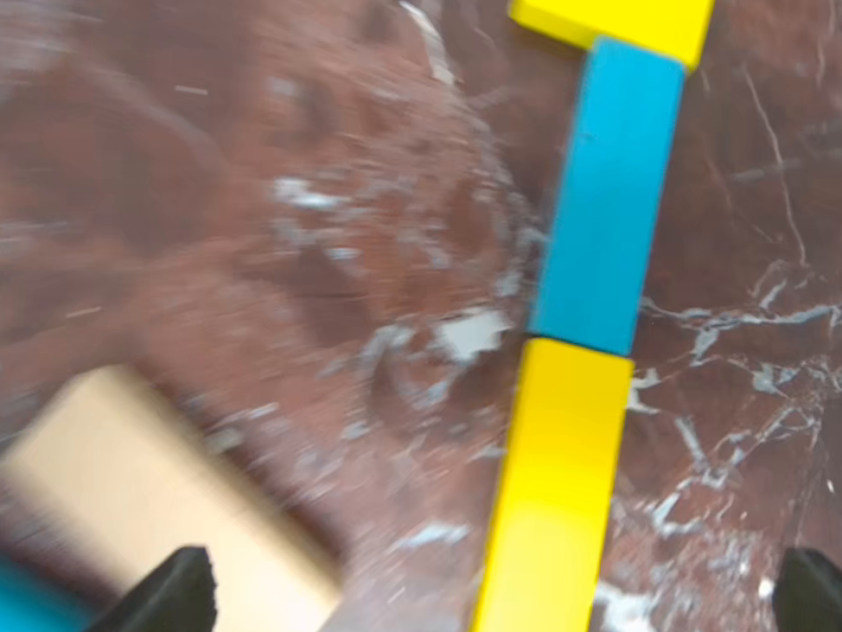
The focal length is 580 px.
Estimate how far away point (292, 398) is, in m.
0.176
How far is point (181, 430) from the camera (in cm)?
16.8
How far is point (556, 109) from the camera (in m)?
0.196
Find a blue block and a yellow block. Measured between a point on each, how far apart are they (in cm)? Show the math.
Blue block: pixel (587, 303), depth ≈ 17.4 cm
Yellow block: pixel (575, 381), depth ≈ 17.0 cm
Difference across the image ≈ 2.1 cm
Depth difference = 17.4 - 17.0 = 0.4 cm
Distance = √(difference across the image² + depth difference²) = √(2.1² + 0.4²) = 2.1 cm
